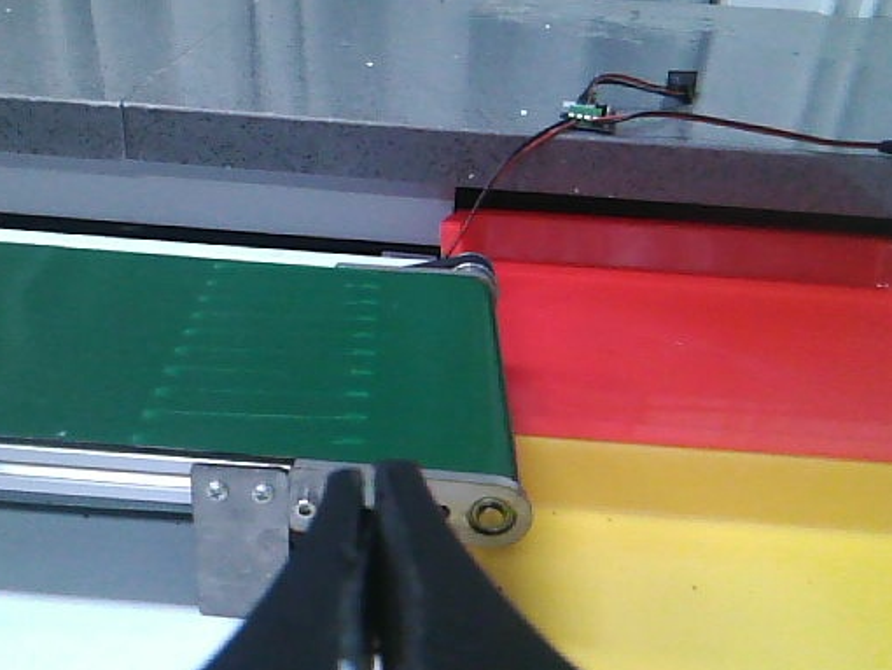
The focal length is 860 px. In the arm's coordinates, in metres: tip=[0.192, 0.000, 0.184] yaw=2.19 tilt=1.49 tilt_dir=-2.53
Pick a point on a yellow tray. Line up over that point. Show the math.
Yellow tray: at (719, 579)
Spot straight below the gripper: below the picture
Offset right in the picture ≈ 0.141 m
Offset up in the picture ≈ 0.170 m
Picture right, in the arm's axes = (cos(yaw), sin(yaw)) = (cos(2.19), sin(2.19)) = (-0.580, 0.814)
Picture up, in the arm's axes = (-sin(yaw), cos(yaw)) = (-0.814, -0.580)
Move = offset right * picture right + offset up * picture up = 0.141 * (-0.580, 0.814) + 0.170 * (-0.814, -0.580) = (-0.220, 0.016) m
Goal = tip + move = (0.192, 0.000) + (-0.220, 0.016) = (-0.028, 0.016) m
Distance to move = sqrt((-0.220)^2 + 0.016^2) = 0.221 m
Lined up before moving (within 0.02 m)? 0.221 >= 0.02, so no
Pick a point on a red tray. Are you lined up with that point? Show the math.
Red tray: at (688, 336)
Spot straight below the gripper: below the picture
Offset right in the picture ≈ 0.192 m
Offset up in the picture ≈ 0.361 m
Picture right, in the arm's axes = (cos(yaw), sin(yaw)) = (cos(2.19), sin(2.19)) = (-0.580, 0.814)
Picture up, in the arm's axes = (-sin(yaw), cos(yaw)) = (-0.814, -0.580)
Move = offset right * picture right + offset up * picture up = 0.192 * (-0.580, 0.814) + 0.361 * (-0.814, -0.580) = (-0.405, -0.053) m
Goal = tip + move = (0.192, 0.000) + (-0.405, -0.053) = (-0.213, -0.053) m
Distance to move = sqrt((-0.405)^2 + (-0.053)^2) = 0.408 m
Lined up (within 0.02 m)? 0.408 >= 0.02, so no
